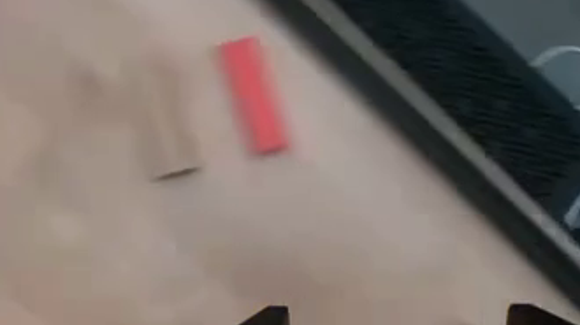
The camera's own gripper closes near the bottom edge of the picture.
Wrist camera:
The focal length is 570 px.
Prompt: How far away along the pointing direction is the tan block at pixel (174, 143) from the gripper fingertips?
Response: 25.8 cm.

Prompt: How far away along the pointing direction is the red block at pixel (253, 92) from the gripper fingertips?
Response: 27.6 cm.

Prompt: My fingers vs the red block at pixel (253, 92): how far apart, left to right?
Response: 7.1 cm left.

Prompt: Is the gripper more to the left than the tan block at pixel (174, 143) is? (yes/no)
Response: No.

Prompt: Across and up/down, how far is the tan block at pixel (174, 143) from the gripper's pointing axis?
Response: 12.0 cm left and 2.3 cm down.

